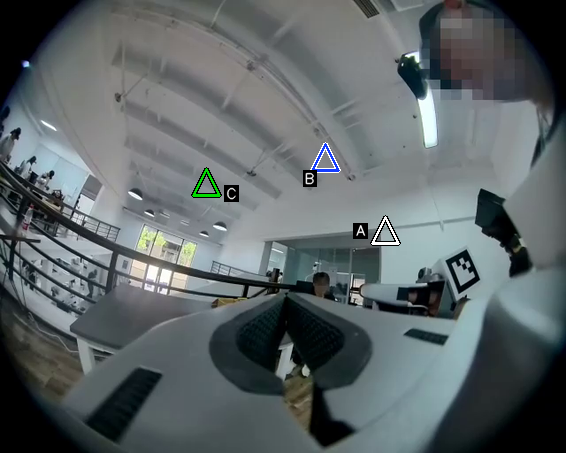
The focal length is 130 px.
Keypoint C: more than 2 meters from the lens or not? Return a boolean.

True

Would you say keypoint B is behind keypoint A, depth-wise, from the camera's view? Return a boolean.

True

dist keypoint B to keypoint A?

About 1.97 meters.

